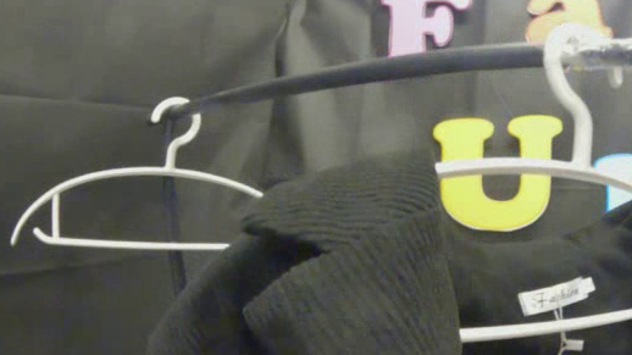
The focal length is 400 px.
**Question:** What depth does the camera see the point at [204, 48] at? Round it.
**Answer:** 107 cm

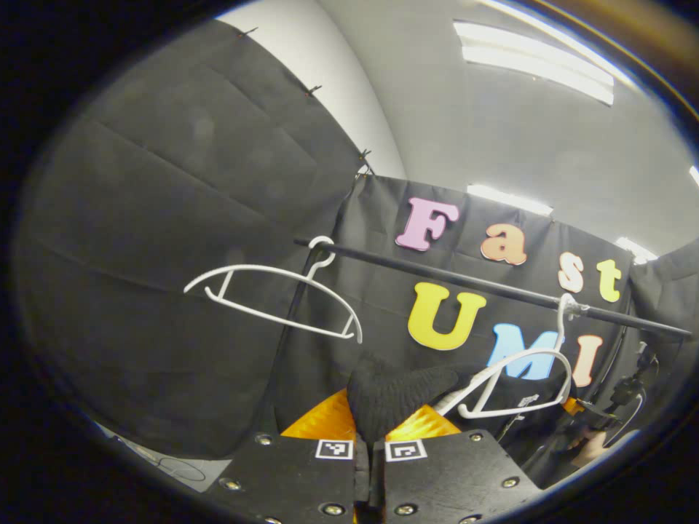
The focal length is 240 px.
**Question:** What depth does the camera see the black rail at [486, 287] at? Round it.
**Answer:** 28 cm

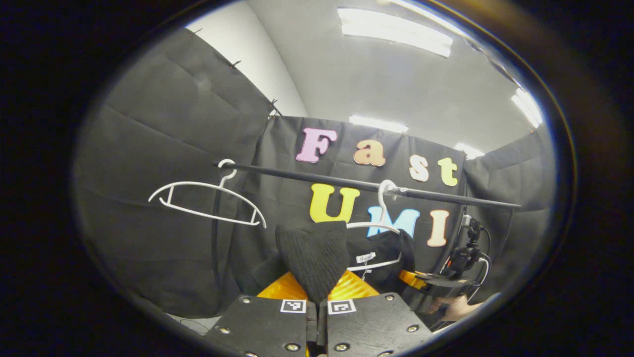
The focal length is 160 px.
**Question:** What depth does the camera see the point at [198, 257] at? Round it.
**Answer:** 66 cm

